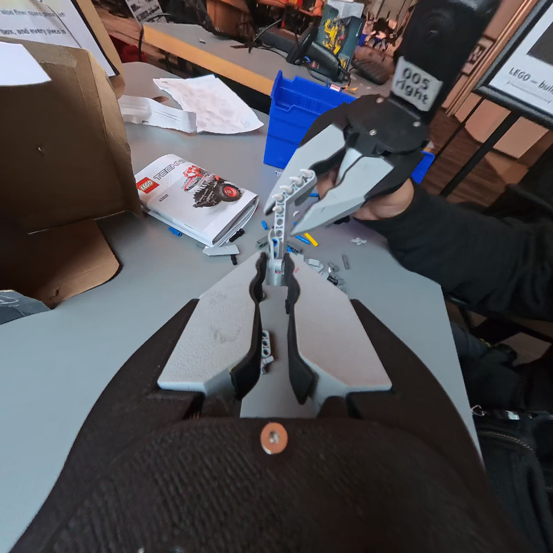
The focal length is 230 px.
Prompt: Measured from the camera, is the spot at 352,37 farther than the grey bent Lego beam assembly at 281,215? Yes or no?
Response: yes

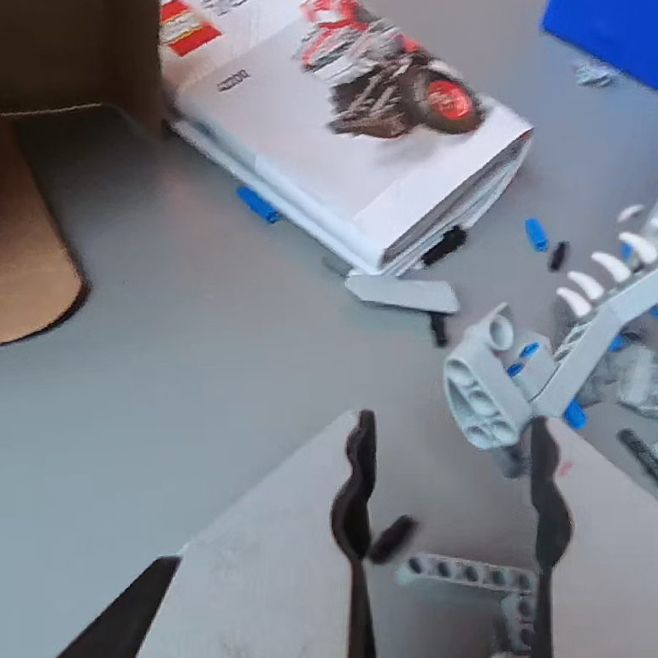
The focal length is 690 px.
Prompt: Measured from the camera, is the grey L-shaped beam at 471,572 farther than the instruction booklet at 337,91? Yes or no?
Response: no

